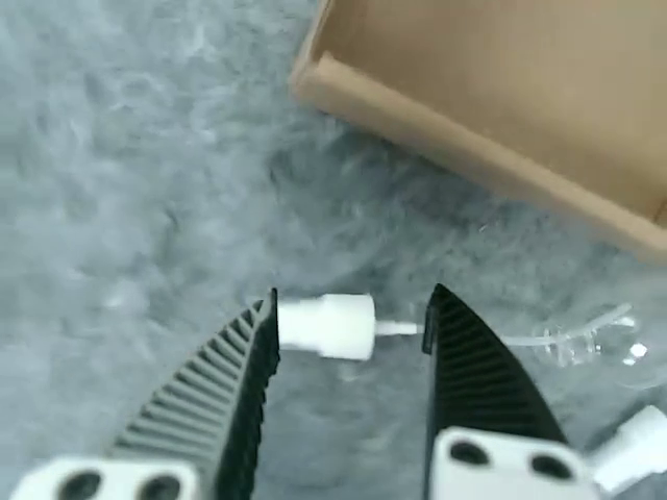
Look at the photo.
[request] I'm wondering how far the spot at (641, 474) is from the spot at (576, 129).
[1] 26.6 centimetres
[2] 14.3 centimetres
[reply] 2
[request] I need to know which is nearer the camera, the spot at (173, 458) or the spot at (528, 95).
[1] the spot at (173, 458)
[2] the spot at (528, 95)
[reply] 1
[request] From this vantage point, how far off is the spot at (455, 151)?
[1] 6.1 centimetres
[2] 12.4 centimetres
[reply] 2
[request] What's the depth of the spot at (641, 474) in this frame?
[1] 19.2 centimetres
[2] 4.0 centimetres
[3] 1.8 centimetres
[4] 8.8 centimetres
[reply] 1
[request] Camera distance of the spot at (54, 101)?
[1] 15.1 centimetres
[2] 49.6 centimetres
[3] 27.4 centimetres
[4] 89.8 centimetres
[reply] 1
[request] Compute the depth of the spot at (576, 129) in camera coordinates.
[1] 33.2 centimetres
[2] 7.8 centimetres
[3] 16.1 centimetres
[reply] 3
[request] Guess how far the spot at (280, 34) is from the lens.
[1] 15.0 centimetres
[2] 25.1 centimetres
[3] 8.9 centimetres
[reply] 1
